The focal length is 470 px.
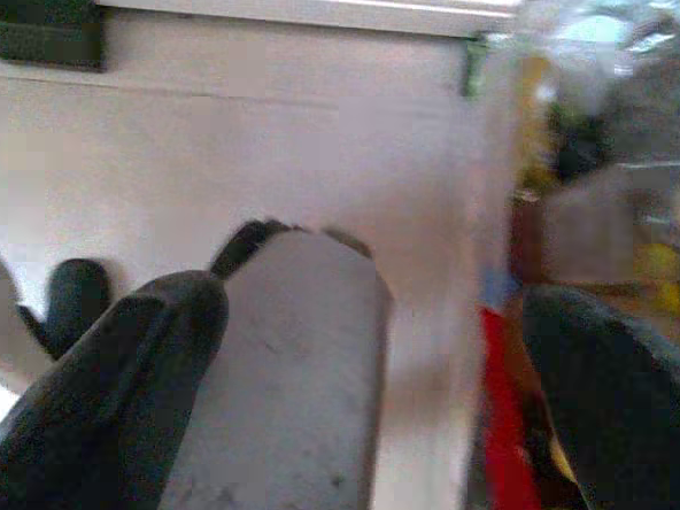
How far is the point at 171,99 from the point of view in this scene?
1.895 feet

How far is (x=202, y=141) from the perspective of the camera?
581 millimetres

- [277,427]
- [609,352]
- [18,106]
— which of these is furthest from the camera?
[18,106]

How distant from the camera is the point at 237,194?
583 mm

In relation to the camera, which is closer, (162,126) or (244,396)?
(244,396)

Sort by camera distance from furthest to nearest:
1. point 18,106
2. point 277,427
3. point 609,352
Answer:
point 18,106, point 277,427, point 609,352

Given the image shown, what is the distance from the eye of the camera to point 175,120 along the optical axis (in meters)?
0.578

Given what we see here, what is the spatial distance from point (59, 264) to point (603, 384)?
0.608m

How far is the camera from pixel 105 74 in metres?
0.568

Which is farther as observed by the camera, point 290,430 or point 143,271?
point 143,271

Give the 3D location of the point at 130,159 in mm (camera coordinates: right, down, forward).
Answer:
(-259, -118, 573)

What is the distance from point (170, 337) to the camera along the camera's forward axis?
0.073 metres

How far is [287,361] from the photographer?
11.6 cm

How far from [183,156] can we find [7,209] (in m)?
0.217

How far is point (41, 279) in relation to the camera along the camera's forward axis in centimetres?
56.5

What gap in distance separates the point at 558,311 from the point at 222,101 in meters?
0.568

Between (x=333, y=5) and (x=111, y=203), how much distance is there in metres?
0.364

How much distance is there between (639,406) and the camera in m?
0.069

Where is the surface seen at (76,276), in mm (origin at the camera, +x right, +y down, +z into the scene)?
(-310, 25, 546)

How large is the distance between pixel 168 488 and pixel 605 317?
8.1 centimetres

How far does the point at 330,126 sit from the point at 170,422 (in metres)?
0.551

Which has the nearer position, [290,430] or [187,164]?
[290,430]

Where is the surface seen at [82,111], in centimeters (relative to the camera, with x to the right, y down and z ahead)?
(-31.4, -17.4, 56.4)
